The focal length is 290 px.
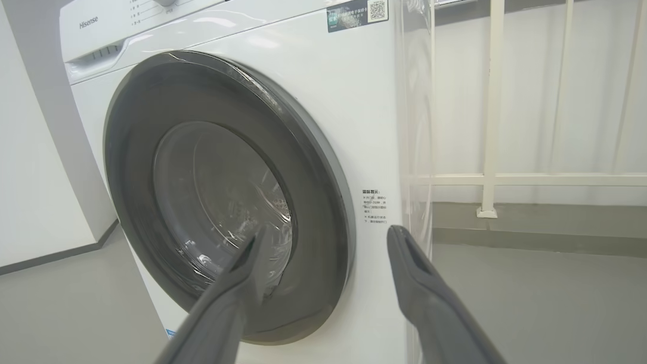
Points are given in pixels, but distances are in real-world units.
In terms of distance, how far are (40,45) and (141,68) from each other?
165.7cm

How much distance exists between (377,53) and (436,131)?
827mm

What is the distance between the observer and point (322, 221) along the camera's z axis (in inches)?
13.94

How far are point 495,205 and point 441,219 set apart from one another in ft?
0.761

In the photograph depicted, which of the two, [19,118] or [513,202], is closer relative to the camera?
[513,202]

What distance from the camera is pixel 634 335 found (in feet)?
1.970

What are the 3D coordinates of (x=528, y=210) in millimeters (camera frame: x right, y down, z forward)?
(745, 102, 1061)

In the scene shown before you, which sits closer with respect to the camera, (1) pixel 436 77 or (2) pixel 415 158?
(2) pixel 415 158

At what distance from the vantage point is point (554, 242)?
90.7cm

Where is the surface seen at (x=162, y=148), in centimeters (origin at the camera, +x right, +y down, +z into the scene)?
(-27.0, -5.7, 48.4)

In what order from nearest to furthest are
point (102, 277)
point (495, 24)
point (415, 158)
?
point (415, 158), point (495, 24), point (102, 277)

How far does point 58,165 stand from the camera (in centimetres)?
143.8

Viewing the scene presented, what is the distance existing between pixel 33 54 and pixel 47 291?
3.740 ft

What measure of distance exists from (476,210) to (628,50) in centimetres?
64.0

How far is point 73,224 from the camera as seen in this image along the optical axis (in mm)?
1503

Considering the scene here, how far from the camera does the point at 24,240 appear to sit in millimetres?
1434

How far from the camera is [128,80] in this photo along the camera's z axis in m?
0.410

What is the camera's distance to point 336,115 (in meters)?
0.339

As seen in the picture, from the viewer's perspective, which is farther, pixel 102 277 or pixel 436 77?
pixel 102 277

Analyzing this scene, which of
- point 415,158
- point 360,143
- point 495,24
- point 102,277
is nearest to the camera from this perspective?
point 360,143

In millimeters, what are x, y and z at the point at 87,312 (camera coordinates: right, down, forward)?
(-836, 462, 989)

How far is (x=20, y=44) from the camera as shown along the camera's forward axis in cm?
128.3

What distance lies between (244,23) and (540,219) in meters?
1.098
